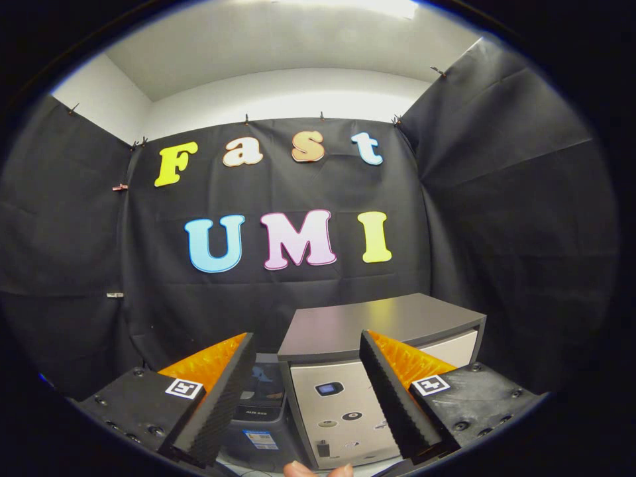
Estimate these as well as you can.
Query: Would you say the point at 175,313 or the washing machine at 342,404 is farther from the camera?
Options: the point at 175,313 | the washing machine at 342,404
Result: the point at 175,313
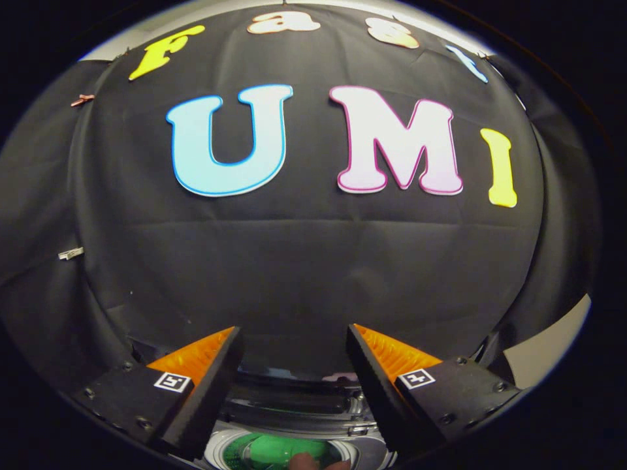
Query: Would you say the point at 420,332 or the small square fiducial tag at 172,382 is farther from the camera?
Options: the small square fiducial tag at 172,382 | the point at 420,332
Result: the point at 420,332
